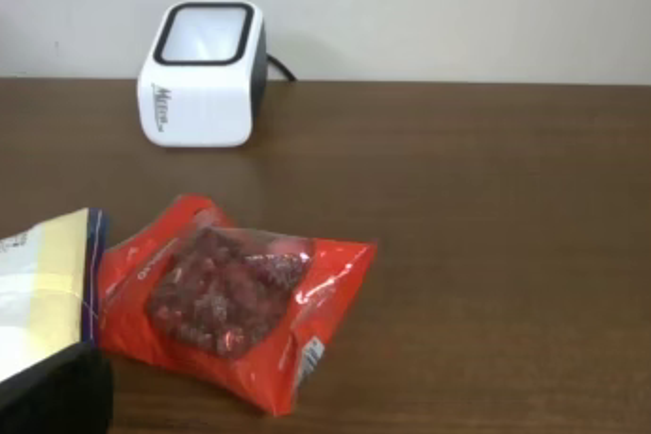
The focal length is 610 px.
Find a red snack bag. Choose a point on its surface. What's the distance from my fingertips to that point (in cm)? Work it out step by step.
Where the fingertips would meet: pixel (400, 377), depth ≈ 9.5 cm
Red snack bag: pixel (225, 297), depth ≈ 29.3 cm
Ahead = object depth - fingertip depth = 29.3 - 9.5 = 19.8 cm
Right of the fingertips ≈ -8.4 cm
Down from the fingertips ≈ 3.4 cm
Straight-line distance = √(ahead² + right² + down²) = √(19.8² + (-8.4)² + 3.4²) = 21.8 cm
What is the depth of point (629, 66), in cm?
61.5
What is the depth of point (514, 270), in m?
0.374
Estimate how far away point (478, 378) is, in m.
0.301
